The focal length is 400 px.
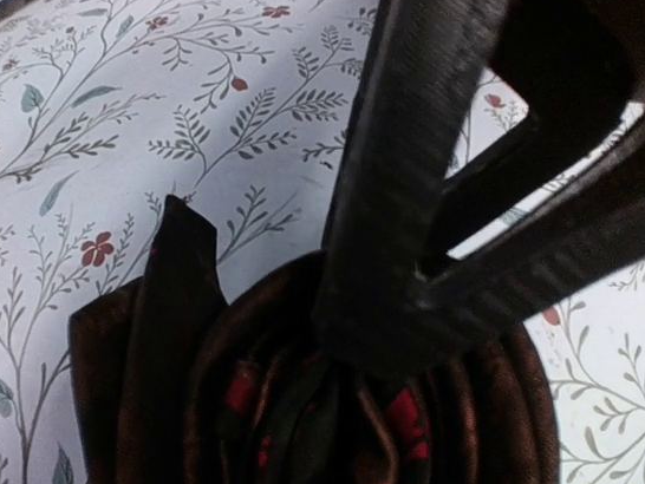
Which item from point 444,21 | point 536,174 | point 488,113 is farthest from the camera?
point 488,113

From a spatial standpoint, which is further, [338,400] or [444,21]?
[338,400]

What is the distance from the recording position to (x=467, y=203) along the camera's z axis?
0.08 metres

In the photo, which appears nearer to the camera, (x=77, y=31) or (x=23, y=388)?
(x=23, y=388)

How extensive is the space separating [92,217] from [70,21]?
0.19 metres

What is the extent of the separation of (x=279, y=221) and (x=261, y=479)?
0.09 m

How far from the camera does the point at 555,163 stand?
7.7 centimetres

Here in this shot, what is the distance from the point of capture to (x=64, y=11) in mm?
228

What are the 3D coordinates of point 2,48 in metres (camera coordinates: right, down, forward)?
(-0.231, -0.139, 0.204)

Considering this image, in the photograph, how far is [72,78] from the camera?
18.3cm

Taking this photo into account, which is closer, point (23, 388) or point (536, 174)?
point (536, 174)

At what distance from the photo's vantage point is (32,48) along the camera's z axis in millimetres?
201

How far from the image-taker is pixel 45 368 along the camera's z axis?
10.8 cm

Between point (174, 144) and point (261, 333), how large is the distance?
10.1 cm

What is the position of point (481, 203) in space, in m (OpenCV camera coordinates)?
(0.034, -0.008, 0.082)

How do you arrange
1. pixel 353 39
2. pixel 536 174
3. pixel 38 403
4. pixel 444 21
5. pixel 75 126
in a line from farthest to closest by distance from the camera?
1. pixel 353 39
2. pixel 75 126
3. pixel 38 403
4. pixel 536 174
5. pixel 444 21

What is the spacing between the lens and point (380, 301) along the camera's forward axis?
49 mm

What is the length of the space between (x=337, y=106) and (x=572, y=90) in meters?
0.12

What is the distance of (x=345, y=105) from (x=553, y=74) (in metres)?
0.12

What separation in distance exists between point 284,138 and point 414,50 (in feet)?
0.44

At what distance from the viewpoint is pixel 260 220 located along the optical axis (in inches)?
5.63

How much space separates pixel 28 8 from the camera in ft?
0.77

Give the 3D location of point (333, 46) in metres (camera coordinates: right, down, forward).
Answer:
(0.006, -0.107, 0.204)
